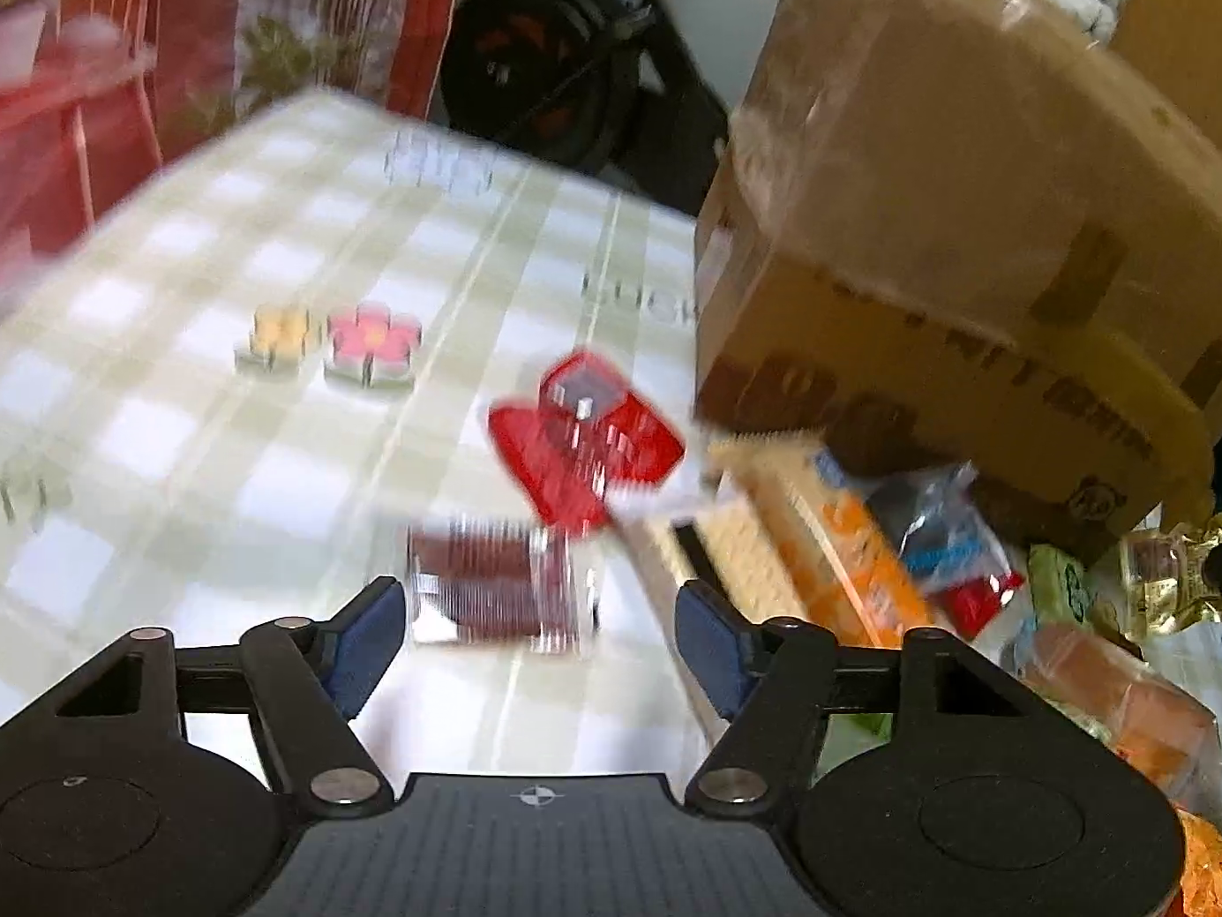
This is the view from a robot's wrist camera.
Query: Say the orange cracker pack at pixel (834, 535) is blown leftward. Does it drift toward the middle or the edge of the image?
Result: the middle
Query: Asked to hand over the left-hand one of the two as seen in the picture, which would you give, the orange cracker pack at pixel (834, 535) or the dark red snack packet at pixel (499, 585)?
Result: the dark red snack packet
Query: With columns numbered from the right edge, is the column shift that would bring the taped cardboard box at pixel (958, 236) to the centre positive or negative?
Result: positive
